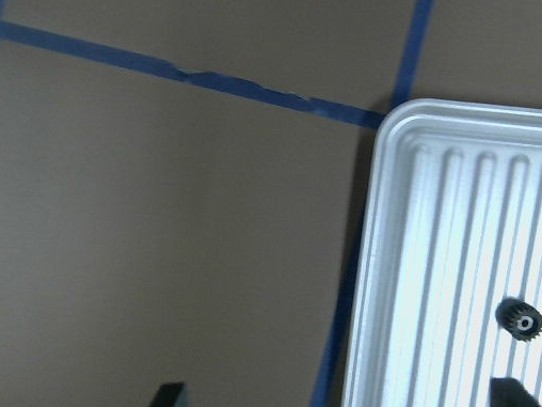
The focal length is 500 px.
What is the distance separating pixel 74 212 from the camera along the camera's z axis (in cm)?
30.4

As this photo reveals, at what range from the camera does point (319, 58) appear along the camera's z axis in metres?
0.289

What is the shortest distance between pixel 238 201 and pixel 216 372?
10.9cm

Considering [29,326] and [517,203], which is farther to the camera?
[29,326]

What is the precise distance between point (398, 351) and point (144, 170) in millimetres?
191

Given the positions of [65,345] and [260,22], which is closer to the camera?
[260,22]

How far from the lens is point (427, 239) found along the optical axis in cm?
29.6

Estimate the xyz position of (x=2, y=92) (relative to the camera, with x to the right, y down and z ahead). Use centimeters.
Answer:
(-15.6, -6.5, 29.8)

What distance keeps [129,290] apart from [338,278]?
0.128 metres

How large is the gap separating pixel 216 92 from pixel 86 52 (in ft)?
0.253

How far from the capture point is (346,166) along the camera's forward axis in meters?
0.295

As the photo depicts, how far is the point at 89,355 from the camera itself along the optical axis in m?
0.314

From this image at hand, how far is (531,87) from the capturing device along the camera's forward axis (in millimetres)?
285

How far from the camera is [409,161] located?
0.292 metres

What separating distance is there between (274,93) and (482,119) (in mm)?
123

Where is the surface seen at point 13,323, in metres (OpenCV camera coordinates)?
(-0.159, 0.074, 0.313)

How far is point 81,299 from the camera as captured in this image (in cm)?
31.0

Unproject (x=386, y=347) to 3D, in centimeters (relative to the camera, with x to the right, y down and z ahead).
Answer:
(7.2, 9.0, 30.4)

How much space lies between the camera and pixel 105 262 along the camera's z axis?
307 millimetres

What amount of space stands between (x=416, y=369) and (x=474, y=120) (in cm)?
15.6
